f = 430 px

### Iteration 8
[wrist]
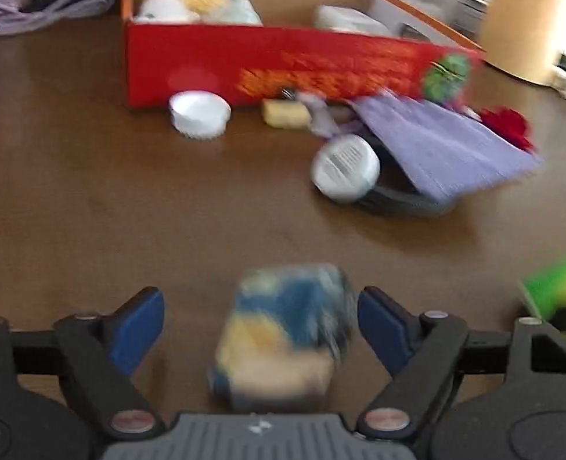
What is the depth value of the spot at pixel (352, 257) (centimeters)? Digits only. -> 23.0

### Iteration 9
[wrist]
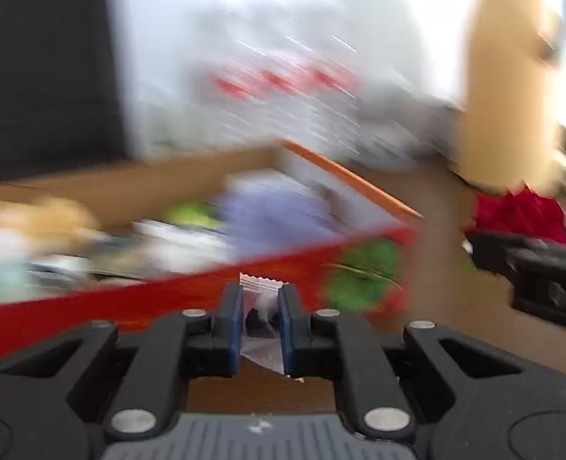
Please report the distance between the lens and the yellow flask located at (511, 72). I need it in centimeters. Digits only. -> 41.5
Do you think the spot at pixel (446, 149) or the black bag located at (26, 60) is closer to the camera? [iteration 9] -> black bag located at (26, 60)
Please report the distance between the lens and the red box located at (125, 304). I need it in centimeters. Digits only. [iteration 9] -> 20.8
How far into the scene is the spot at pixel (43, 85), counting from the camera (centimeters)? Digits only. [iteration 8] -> 31.5
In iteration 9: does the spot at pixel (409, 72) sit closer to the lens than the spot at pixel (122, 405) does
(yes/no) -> no
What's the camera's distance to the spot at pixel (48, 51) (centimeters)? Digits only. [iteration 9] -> 39.9
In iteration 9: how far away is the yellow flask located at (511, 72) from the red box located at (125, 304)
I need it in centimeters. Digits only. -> 44.8
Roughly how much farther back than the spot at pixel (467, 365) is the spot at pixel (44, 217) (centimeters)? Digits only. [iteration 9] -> 25.8
